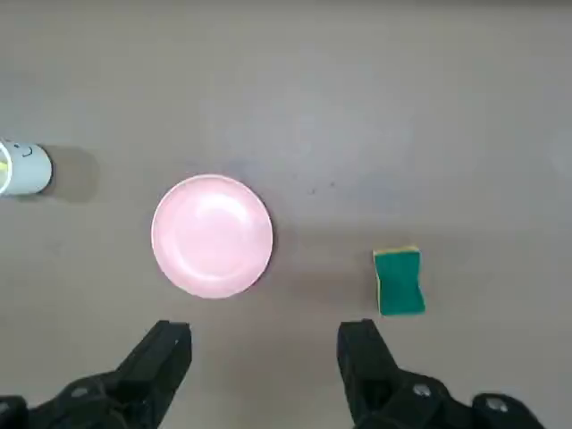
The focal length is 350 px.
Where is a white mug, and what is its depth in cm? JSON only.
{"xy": [22, 166], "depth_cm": 52.9}
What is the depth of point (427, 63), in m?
0.513
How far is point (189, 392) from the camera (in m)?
0.612
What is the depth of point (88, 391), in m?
0.090
